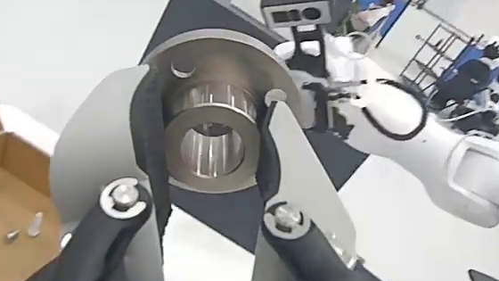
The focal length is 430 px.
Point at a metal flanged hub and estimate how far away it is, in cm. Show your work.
Pixel: (218, 76)
Opposite edges: (213, 29), (245, 187)
Apparent span = sqrt((245 - 213)**2 + (187 - 29)**2) = 161 px
Real span ~ 5.2 cm
Distance from the camera = focal length * real span / apparent span = 430 * 5.2 / 161 = 13.9 cm
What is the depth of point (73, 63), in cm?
252.5
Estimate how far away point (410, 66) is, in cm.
578.4
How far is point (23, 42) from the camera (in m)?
2.430
